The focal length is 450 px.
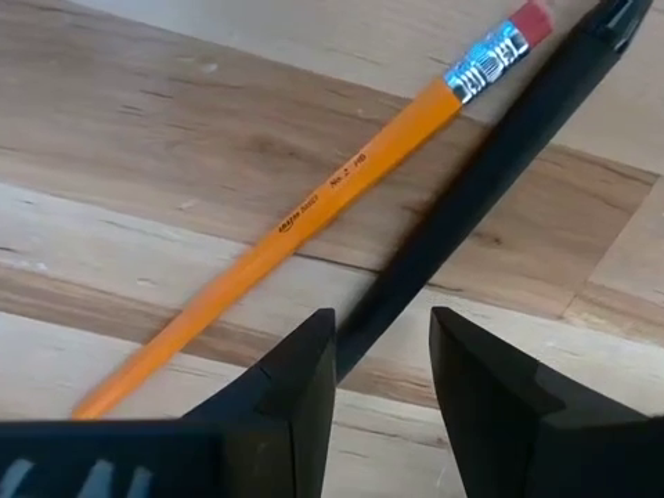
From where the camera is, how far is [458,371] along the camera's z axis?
0.09m

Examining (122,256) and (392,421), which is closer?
(122,256)

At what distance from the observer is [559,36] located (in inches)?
3.15

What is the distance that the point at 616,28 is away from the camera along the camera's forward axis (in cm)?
7.7

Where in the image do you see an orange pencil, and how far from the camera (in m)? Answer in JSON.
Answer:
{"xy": [296, 220], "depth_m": 0.105}

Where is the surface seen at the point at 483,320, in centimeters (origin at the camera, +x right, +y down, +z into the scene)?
(4.0, 1.9, 11.8)

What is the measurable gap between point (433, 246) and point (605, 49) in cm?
5.1

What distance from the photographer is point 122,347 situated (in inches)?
5.32

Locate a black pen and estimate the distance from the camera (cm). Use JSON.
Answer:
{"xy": [490, 174], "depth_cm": 9.3}

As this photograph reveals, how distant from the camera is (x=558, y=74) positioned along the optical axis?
0.268ft

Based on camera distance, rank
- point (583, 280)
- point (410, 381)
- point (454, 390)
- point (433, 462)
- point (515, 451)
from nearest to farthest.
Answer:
point (515, 451), point (454, 390), point (583, 280), point (410, 381), point (433, 462)

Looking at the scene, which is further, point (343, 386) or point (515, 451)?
point (343, 386)

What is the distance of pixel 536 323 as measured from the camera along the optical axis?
0.383ft

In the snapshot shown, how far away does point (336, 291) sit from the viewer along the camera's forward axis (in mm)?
117

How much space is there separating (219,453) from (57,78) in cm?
9.1

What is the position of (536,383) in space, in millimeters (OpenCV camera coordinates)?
(31, 21, 67)

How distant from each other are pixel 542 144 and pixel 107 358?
134 mm

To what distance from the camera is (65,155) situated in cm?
10.3

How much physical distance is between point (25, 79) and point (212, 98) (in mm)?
39
